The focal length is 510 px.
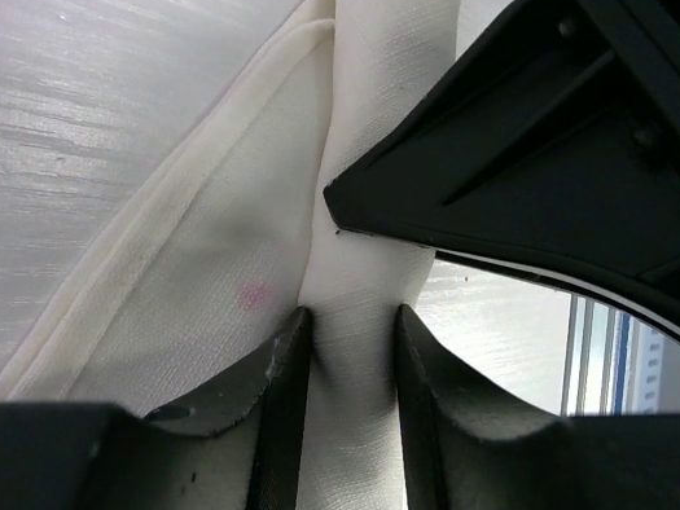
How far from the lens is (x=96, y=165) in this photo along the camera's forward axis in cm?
11.5

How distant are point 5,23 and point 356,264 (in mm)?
96

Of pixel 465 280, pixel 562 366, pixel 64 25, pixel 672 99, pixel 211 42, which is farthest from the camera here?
pixel 562 366

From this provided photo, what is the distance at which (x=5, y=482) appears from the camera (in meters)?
0.032

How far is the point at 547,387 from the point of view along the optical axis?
25.4cm

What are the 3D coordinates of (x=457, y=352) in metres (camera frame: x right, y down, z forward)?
(0.048, 0.040, 0.204)

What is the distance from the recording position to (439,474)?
0.071m

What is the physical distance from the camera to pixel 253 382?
9.1 cm

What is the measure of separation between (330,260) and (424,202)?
0.036m

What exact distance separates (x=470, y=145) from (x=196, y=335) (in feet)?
0.275

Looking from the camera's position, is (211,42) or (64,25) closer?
(64,25)

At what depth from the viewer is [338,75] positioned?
14.7 cm

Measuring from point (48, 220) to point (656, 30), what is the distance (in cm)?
12.5

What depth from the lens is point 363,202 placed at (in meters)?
0.133

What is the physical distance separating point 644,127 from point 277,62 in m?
0.094

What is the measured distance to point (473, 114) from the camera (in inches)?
4.69

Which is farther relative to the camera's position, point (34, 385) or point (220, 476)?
point (34, 385)

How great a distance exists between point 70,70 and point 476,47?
8.8cm

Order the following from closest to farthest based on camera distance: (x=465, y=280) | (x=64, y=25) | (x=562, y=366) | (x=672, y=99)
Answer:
(x=672, y=99)
(x=64, y=25)
(x=465, y=280)
(x=562, y=366)

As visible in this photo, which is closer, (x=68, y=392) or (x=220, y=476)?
(x=220, y=476)

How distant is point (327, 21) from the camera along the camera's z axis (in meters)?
0.151

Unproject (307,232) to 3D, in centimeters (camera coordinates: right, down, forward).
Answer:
(-1.0, -0.7, 15.3)

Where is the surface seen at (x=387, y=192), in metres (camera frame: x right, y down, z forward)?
(0.012, -0.016, 0.130)
